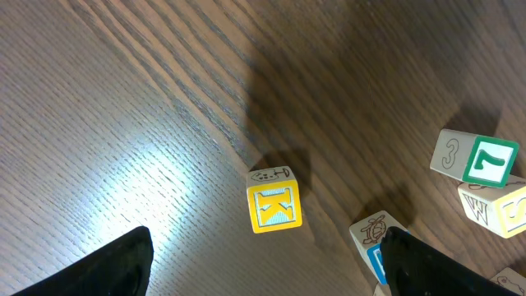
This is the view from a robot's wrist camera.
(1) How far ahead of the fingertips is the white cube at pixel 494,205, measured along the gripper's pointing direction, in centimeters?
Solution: 6.5 cm
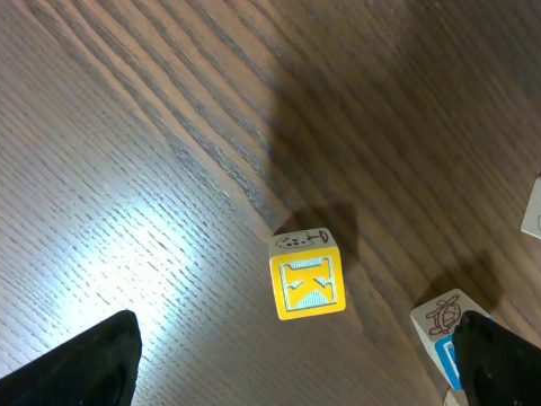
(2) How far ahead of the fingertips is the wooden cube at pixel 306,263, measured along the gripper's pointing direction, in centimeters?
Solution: 5.7 cm
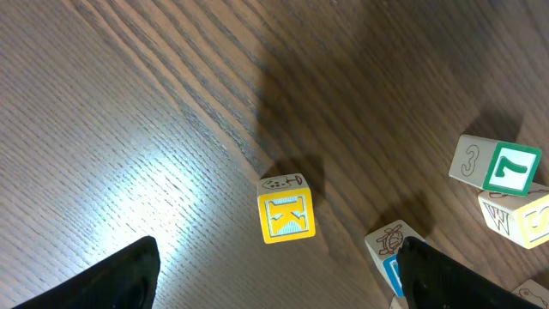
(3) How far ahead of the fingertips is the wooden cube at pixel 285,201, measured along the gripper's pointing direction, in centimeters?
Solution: 5.7 cm
